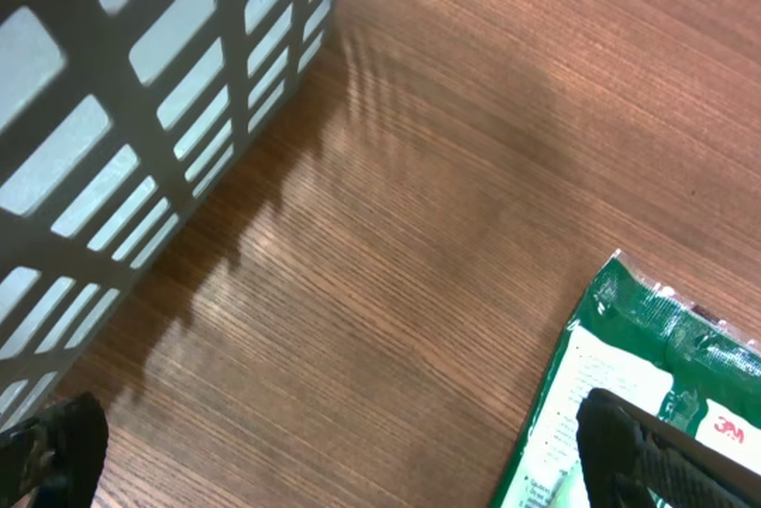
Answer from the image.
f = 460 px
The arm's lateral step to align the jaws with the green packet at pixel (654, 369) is 15 centimetres to the right.
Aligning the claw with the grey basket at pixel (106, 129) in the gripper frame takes 5 centimetres to the left and 5 centimetres up.
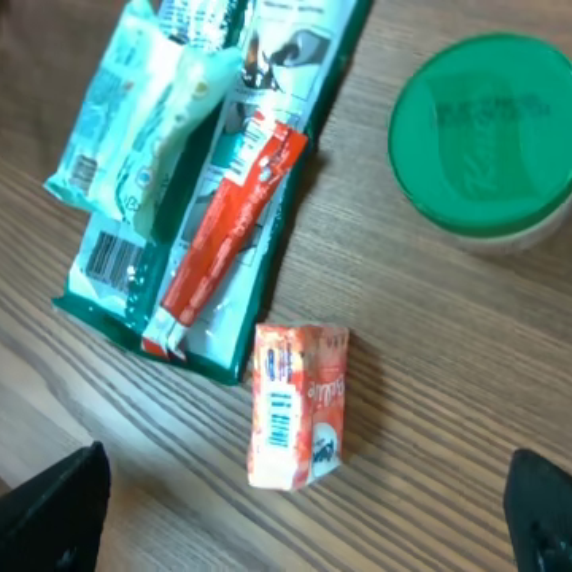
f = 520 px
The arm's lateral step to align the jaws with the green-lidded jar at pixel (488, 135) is 6 centimetres to the right.
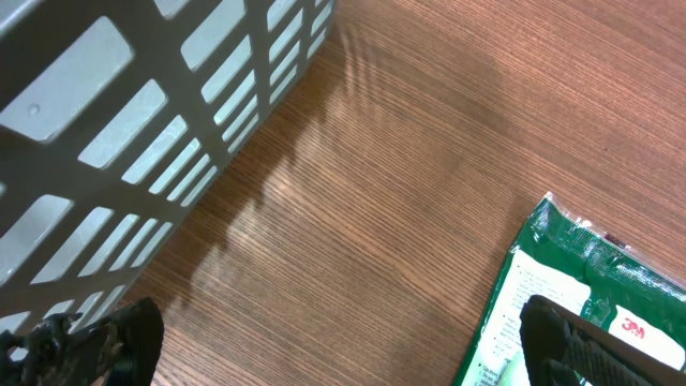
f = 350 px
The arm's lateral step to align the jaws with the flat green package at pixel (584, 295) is 16 centimetres to the right.
